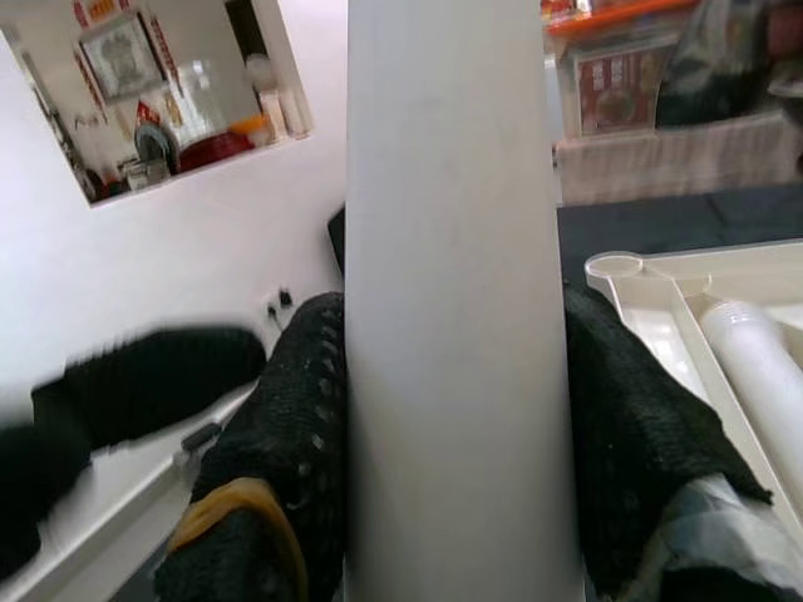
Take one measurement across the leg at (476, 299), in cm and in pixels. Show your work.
Actual size ≈ 3.1 cm
Endpoints: (347, 303), (561, 298)
Size in the image = sqrt((561 - 347)^2 + (303 - 298)^2) = 214 px
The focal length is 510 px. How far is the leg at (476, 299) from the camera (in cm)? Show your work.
Depth = focal length * actual size / size in the image = 510 * 3.1 / 214 = 7.4 cm
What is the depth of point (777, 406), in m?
0.28
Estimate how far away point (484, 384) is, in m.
0.07
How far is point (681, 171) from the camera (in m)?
1.06
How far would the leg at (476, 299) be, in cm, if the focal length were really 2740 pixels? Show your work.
Depth = focal length * actual size / size in the image = 2740 * 3.1 / 214 = 39.7 cm
